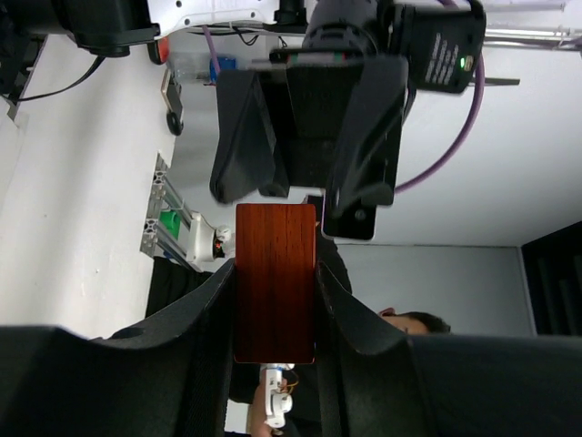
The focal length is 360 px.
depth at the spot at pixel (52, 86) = 18.4 inches
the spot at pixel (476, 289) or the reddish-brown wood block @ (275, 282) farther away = the spot at pixel (476, 289)
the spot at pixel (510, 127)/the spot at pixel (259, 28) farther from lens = the spot at pixel (510, 127)
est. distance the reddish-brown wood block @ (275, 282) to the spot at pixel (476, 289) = 113.7 inches
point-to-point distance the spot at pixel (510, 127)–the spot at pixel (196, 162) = 47.3 inches
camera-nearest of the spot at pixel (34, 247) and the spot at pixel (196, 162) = the spot at pixel (34, 247)
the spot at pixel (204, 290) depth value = 4.1 inches
